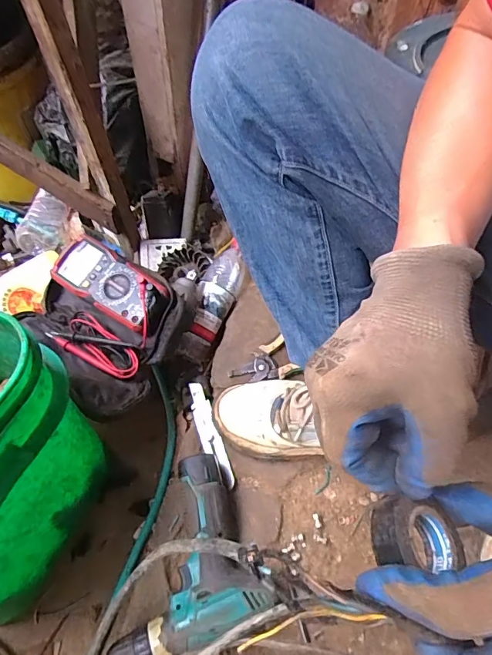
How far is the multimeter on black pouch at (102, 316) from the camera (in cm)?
63.9
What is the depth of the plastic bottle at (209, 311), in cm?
70.9
